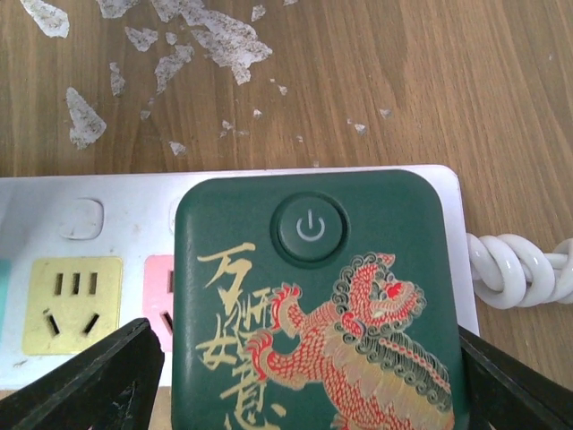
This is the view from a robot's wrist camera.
1. Which of the socket seen at [74, 295] or the long white plastic power strip seen at [38, 206] sits with a smaller gap to the image's upper border?
the long white plastic power strip
2. Plotting raw top-origin pixel (x, y) centers on a standard y-up chart, which point sits nearer the chart's bottom, the socket seen at [74, 295] or the long white plastic power strip seen at [38, 206]?
the long white plastic power strip
3. Right or left: which direction should I push the long white plastic power strip seen at [38, 206] to close its gap with the photo's centre line?
right
